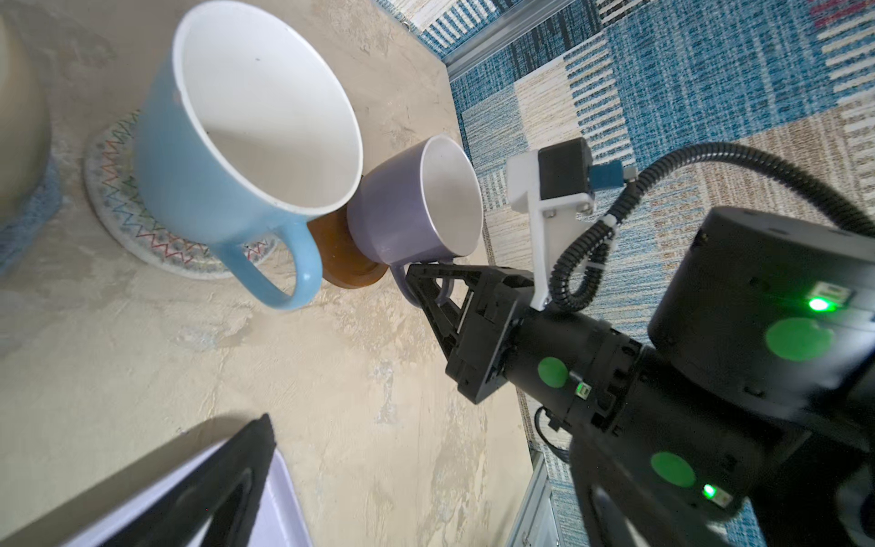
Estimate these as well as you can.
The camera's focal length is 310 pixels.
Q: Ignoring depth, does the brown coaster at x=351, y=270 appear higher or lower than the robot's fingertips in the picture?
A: higher
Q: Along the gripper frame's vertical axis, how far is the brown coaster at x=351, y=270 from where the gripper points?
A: 4.1 cm down
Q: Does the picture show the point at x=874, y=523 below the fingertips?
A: yes
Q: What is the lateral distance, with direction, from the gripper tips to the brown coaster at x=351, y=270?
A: 5.9 cm left
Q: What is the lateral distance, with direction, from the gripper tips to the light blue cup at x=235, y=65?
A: 8.5 cm left
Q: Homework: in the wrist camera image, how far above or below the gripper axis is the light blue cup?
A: 10.2 cm up
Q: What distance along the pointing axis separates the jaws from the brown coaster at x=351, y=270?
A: about 18.4 cm
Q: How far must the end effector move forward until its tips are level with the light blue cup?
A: about 10.9 cm
